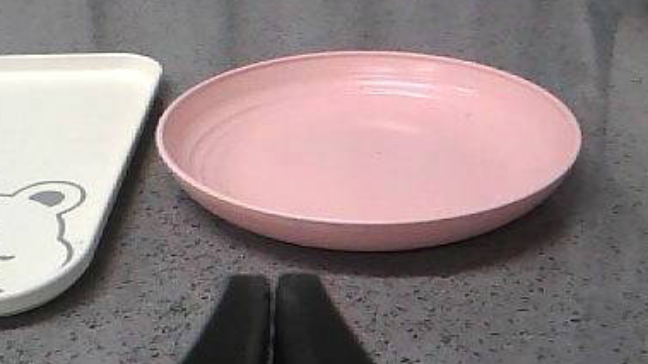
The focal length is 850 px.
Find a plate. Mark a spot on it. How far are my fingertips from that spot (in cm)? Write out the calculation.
Where the fingertips would meet: at (274, 339), depth: about 12.0 cm
Plate: at (330, 151), depth: about 42.9 cm
Forward = object depth - fingertip depth = 42.9 - 12.0 = 30.9 cm
Right of the fingertips: about 2.9 cm
Down from the fingertips: about -1.8 cm
Total distance = sqrt(forward^2 + right^2 + down^2) = sqrt(30.9^2 + 2.9^2 + (-1.8)^2) = 31.1 cm
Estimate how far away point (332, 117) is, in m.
0.465
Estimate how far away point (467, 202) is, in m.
0.376
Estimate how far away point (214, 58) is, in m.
0.587
